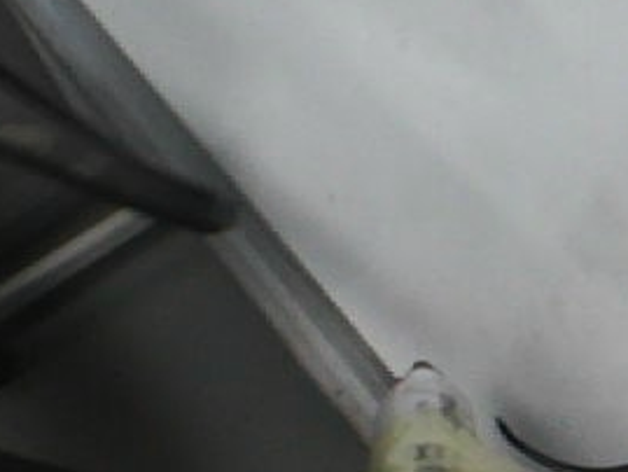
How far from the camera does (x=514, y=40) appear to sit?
24.9 centimetres

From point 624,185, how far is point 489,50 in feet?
0.149

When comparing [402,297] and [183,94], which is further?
[183,94]

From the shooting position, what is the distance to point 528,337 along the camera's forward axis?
0.254 meters

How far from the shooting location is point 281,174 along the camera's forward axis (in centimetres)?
30.8

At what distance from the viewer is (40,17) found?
37.7cm

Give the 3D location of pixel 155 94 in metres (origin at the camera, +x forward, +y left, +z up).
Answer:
(0.346, 0.046, 0.041)

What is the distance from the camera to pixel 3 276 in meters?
1.340

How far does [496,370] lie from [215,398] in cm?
103.8

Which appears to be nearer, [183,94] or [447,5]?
[447,5]

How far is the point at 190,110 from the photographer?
1.095ft

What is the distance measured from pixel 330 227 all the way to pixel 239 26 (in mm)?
62

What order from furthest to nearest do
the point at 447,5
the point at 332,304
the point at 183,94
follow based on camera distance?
the point at 183,94 → the point at 332,304 → the point at 447,5

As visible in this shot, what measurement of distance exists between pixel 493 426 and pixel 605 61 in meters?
0.088

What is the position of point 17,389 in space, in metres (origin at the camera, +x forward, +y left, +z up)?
(1.364, 0.340, -0.179)

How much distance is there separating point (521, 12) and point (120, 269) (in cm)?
114.8

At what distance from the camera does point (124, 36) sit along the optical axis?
1.157 feet

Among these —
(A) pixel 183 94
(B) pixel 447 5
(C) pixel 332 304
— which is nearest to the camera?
(B) pixel 447 5

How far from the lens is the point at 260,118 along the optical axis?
312 mm

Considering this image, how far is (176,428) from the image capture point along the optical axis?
129.4 cm

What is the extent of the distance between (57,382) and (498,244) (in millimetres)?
1152

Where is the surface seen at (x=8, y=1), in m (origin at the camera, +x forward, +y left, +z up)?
(0.393, 0.098, 0.075)
